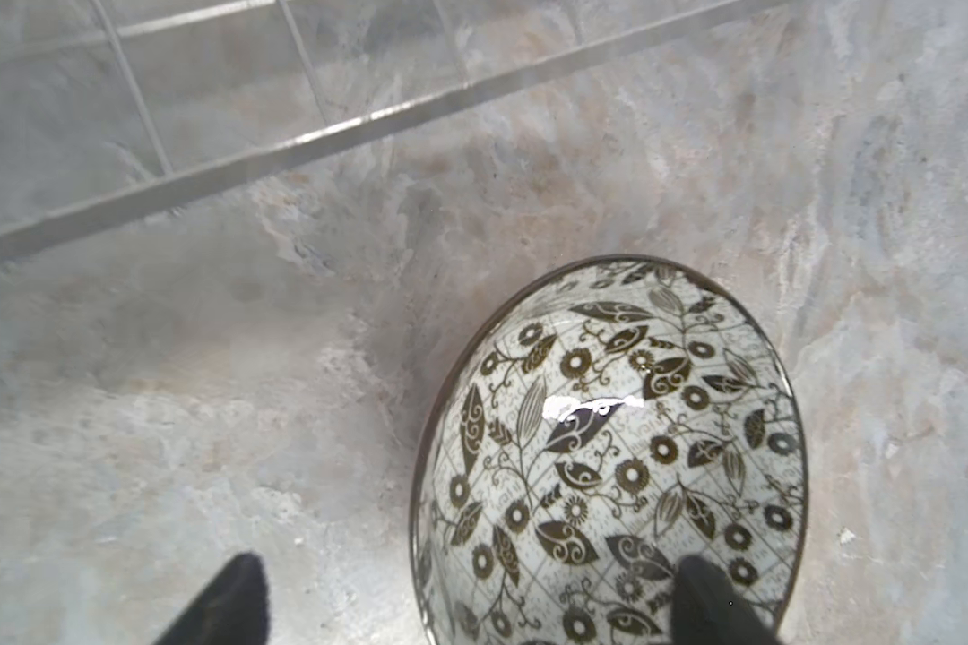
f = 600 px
* **the dark floral bowl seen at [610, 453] separation from fingertips:** 127 millimetres
